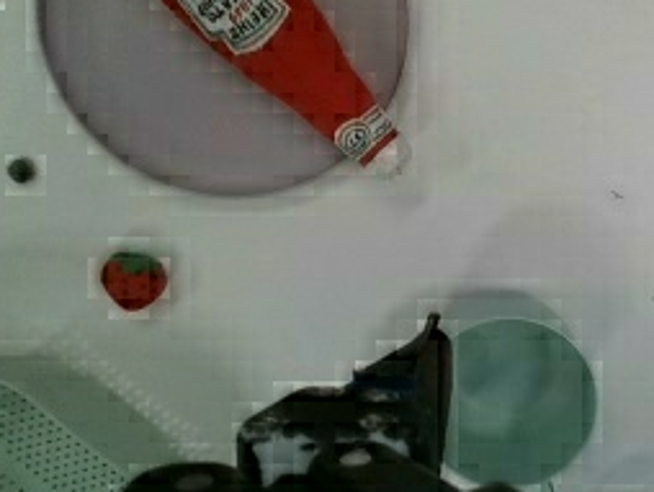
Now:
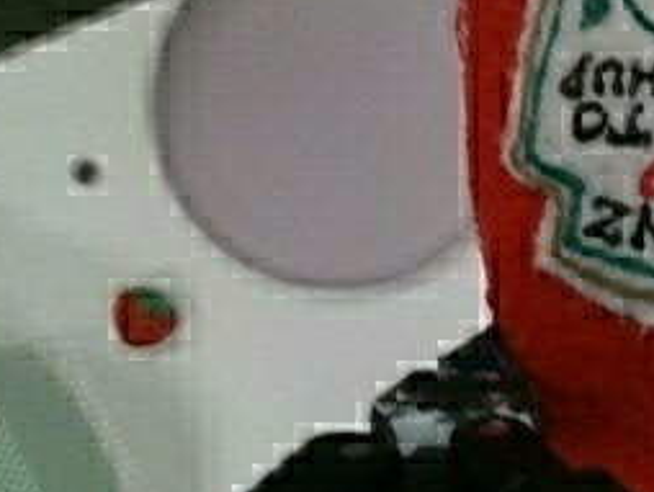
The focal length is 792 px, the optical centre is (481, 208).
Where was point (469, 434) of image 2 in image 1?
on the gripper
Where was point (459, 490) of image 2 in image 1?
on the gripper
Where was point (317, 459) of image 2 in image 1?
on the gripper
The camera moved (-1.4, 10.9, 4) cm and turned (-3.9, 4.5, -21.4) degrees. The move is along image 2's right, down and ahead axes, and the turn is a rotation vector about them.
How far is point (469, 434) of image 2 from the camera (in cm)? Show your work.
In image 1: it moves with the camera, so can't triangulate
Depth by eye ~ 10.9 cm
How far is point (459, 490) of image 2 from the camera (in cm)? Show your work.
In image 1: it moves with the camera, so can't triangulate
Depth by eye ~ 10.5 cm
